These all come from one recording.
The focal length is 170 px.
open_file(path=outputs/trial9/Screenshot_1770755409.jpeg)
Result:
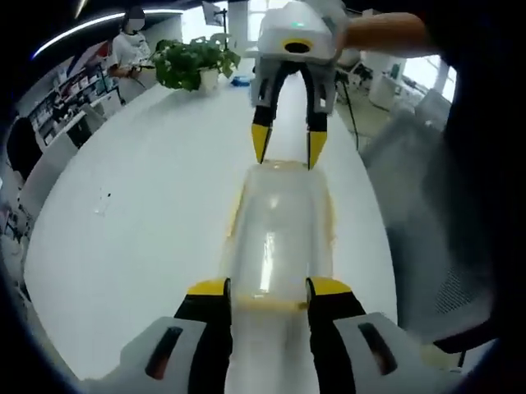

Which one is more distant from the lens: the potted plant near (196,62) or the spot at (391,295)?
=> That's the potted plant near (196,62).
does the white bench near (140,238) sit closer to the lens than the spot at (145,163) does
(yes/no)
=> yes
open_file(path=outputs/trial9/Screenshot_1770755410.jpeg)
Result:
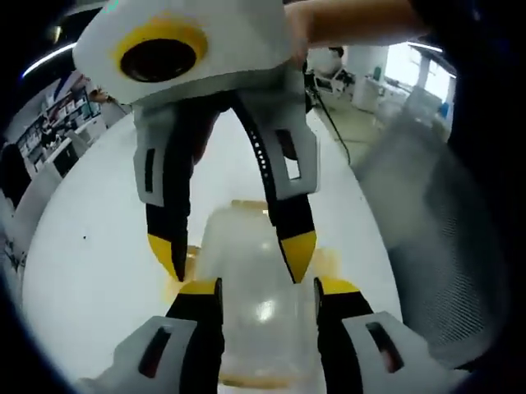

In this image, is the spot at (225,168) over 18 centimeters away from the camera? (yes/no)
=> yes
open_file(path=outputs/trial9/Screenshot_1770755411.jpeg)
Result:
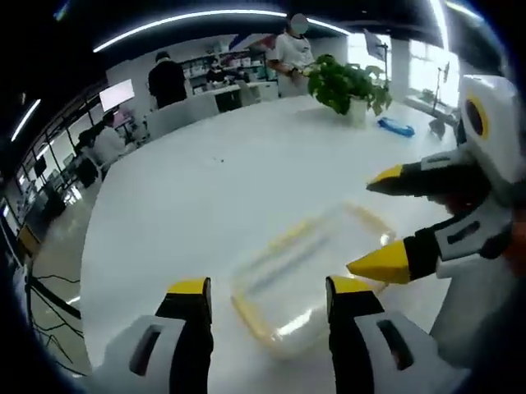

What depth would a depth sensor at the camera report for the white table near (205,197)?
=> About 35.9 centimeters from the camera.
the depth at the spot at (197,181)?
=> Close to 41.2 centimeters.
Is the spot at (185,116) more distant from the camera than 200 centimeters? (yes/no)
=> no
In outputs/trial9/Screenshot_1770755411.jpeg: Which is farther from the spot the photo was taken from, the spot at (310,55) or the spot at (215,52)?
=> The spot at (215,52), by depth.
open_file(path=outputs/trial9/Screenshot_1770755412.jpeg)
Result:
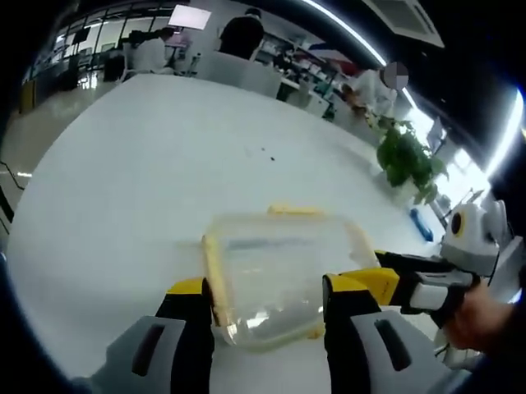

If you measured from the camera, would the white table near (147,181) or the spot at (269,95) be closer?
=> I'd say the white table near (147,181).
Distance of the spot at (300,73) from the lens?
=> The spot at (300,73) sits about 375.7 centimeters away.
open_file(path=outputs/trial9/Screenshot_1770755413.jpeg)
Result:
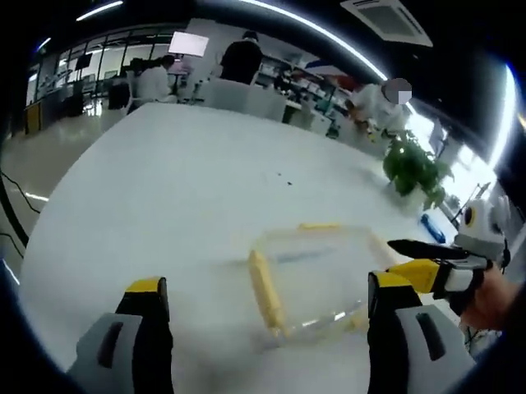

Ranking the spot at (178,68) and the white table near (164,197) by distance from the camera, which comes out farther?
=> The spot at (178,68) is the more distant one.
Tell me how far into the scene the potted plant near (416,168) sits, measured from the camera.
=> The camera is 47.3 centimeters from the potted plant near (416,168).
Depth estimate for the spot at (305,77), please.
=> That's 401.0 centimeters.
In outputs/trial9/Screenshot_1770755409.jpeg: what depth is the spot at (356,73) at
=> Estimated at 292.4 centimeters.
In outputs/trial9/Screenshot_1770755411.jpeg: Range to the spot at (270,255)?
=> It's about 24.6 centimeters away.
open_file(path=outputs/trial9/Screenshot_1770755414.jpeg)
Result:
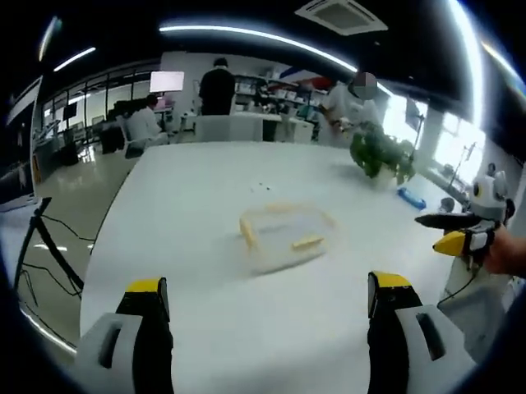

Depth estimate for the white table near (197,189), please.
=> The depth is 50.1 centimeters.
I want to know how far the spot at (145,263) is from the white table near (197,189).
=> It's about 29.0 centimeters.
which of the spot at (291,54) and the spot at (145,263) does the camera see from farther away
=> I'd go with the spot at (291,54).
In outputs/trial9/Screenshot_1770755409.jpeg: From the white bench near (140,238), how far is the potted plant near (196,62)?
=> My estimate is 61.1 centimeters.
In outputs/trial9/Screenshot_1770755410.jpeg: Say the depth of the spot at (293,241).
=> Looks like 9.7 centimeters.
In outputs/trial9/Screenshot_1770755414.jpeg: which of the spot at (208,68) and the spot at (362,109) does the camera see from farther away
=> That would be the spot at (208,68).
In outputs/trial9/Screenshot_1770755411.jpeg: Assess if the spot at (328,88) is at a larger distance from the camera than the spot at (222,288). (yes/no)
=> yes
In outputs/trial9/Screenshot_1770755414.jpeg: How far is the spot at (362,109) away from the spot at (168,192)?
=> That's roughly 162.5 centimeters.
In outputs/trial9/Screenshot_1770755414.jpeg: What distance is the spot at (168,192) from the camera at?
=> Estimated at 46.5 centimeters.
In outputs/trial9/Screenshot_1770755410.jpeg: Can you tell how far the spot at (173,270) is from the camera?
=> About 10.6 centimeters.
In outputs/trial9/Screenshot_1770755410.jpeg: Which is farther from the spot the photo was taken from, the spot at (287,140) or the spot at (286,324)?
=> The spot at (286,324), it's more distant.
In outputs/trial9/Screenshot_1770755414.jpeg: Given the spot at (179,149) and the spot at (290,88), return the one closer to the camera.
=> The spot at (179,149) is in front.
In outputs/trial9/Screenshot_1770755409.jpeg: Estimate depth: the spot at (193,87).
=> Looks like 56.0 centimeters.
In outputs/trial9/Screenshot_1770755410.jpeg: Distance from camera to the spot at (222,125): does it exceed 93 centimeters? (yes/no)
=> no
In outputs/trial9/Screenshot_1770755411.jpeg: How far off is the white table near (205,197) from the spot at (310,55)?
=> About 153.6 centimeters, straight-line.
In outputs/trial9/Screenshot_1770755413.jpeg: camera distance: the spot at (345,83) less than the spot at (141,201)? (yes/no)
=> no
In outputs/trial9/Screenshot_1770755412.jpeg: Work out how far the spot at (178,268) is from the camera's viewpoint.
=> It's roughly 14.7 centimeters from the lens.
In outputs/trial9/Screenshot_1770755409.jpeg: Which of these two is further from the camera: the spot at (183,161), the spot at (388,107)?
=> the spot at (388,107)
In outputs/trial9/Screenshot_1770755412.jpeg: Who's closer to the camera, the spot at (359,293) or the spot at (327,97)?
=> The spot at (359,293) is the nearer one.
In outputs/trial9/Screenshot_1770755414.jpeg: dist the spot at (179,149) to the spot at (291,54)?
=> It's about 493.1 centimeters.
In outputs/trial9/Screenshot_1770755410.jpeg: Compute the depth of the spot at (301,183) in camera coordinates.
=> The spot at (301,183) sits about 8.7 centimeters away.
